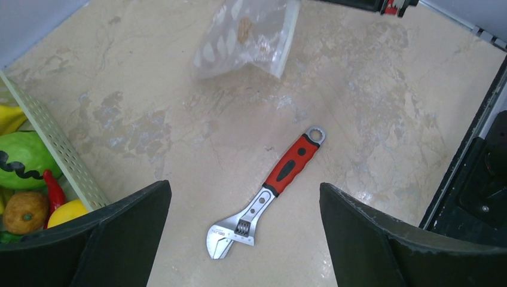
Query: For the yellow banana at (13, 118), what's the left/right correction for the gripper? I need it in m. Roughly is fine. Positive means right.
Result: -0.35
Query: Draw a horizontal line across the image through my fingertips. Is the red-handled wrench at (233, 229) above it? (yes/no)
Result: no
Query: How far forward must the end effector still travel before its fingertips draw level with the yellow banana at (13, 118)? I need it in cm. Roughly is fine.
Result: 20
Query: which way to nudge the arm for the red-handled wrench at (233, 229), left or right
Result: left
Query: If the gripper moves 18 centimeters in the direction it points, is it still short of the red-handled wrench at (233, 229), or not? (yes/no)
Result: no
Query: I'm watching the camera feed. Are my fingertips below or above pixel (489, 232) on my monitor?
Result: above
